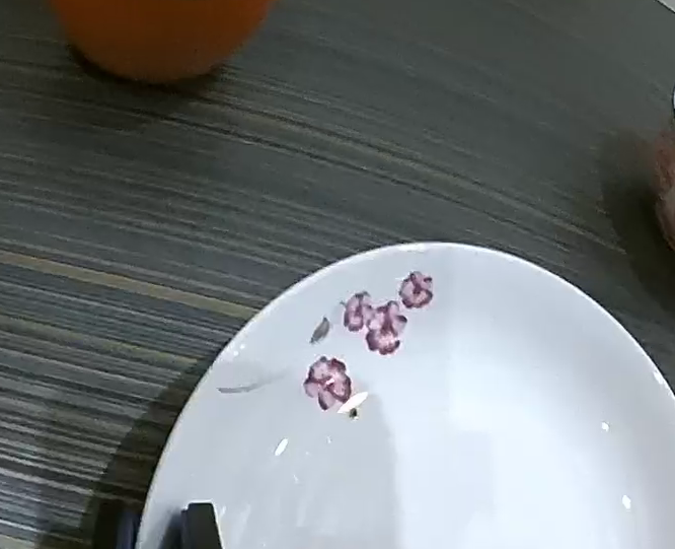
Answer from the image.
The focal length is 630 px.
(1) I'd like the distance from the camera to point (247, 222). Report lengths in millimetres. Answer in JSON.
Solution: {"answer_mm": 187}
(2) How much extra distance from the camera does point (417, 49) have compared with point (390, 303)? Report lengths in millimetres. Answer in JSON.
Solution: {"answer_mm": 88}
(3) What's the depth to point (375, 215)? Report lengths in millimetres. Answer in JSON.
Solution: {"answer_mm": 204}
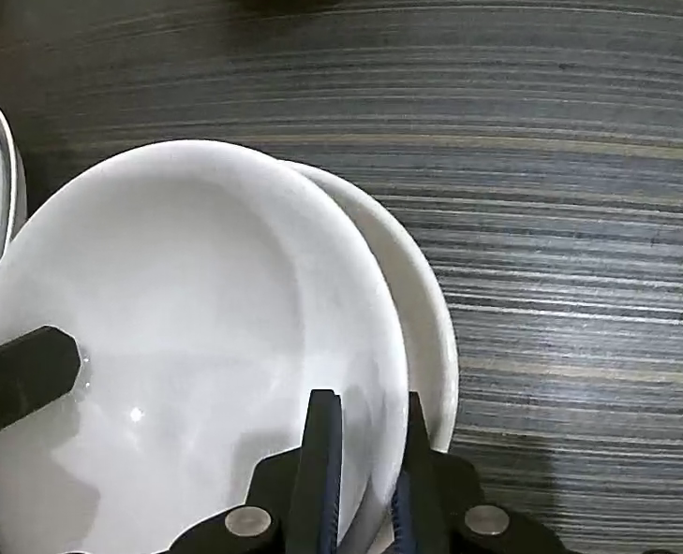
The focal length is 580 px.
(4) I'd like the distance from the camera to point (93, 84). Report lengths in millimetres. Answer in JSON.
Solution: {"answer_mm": 252}
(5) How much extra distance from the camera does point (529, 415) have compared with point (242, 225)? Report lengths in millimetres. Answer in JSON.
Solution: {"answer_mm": 38}
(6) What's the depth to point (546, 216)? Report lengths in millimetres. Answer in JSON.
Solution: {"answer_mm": 176}
